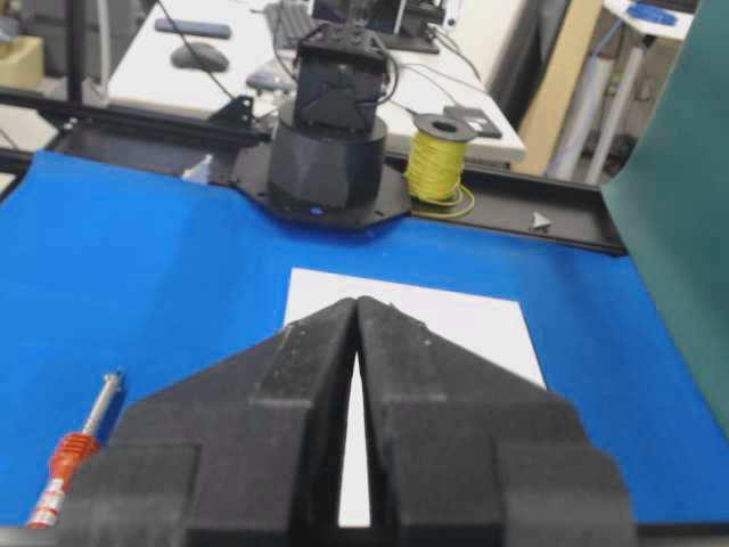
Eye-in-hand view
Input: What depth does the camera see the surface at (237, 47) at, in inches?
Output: 51.6 in
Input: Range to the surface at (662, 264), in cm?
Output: 69.7 cm
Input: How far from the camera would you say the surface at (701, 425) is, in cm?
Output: 58.9 cm
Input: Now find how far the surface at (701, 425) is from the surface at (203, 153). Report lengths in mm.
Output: 613 mm
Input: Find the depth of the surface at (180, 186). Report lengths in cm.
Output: 77.9 cm
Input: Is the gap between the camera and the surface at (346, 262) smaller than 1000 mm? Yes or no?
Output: Yes
